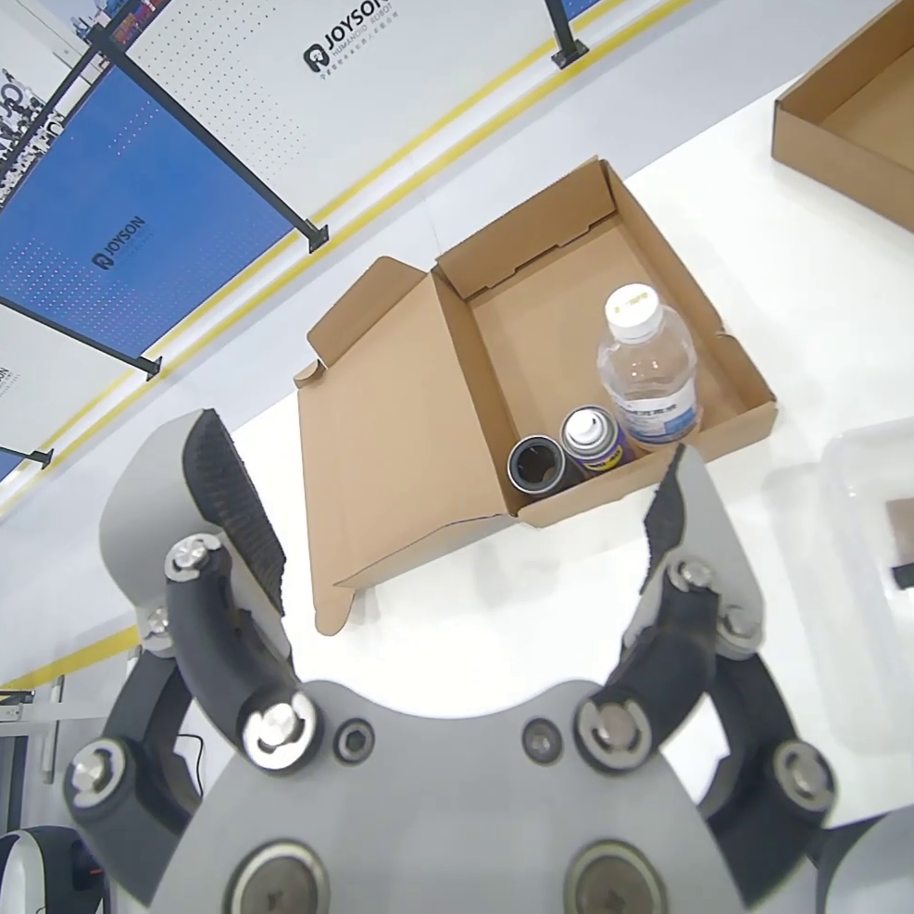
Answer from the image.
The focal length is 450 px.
Work out how far the black cylinder at (x=538, y=464) is from the camera's viewpoint. Report lengths in centimetres. Format: JSON

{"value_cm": 38.0}

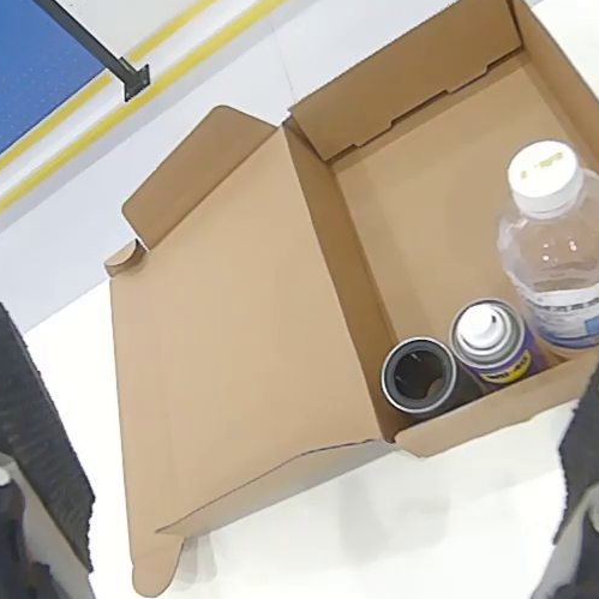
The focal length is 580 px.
Work out how far the black cylinder at (x=421, y=375) is from the camera's viewpoint. Report lengths in centimetres. Format: JSON

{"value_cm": 37.8}

